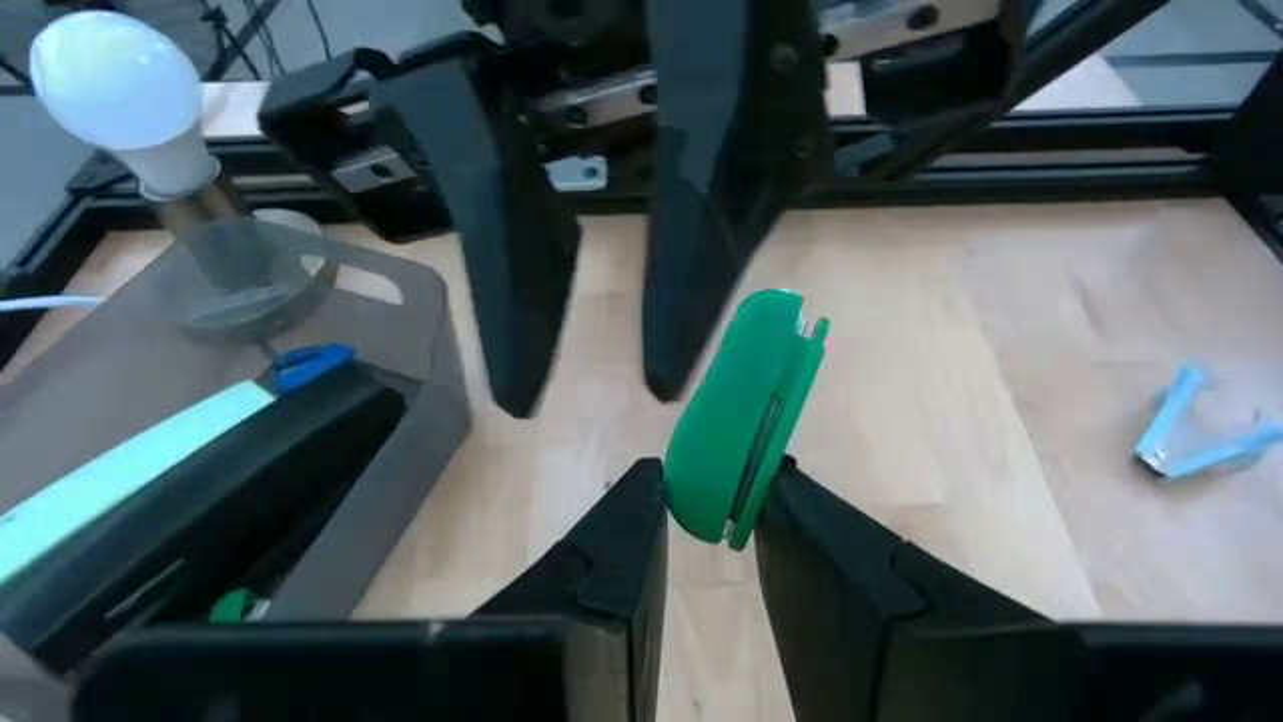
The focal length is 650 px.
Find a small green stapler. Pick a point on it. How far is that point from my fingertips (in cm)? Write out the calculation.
Where the fingertips would meet: at (707, 481), depth ≈ 11.0 cm
Small green stapler: at (740, 418), depth ≈ 9.4 cm
Forward = object depth - fingertip depth = 9.4 - 11.0 = -1.6 cm
Right of the fingertips ≈ 0.3 cm
Down from the fingertips ≈ -1.2 cm
Straight-line distance = √(forward² + right² + down²) = √((-1.6)² + 0.3² + (-1.2)²) = 2.0 cm
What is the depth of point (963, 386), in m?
0.322
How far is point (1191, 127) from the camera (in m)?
0.407
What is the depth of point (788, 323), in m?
0.094
